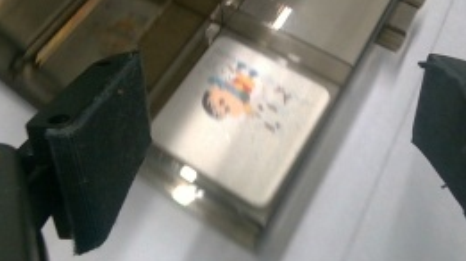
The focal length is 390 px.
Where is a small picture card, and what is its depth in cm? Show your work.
Pixel: (243, 126)
Opposite edges: (184, 83), (299, 152)
Size in the image = √((299 − 184)² + (152 − 83)²) = 134 px
True size ≈ 6.0 cm
Distance = focal length × true size / size in the image = 390 × 6.0 / 134 = 17.5 cm
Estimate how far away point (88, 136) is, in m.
0.077
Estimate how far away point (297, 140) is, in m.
0.163
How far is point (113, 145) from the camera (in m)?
0.088
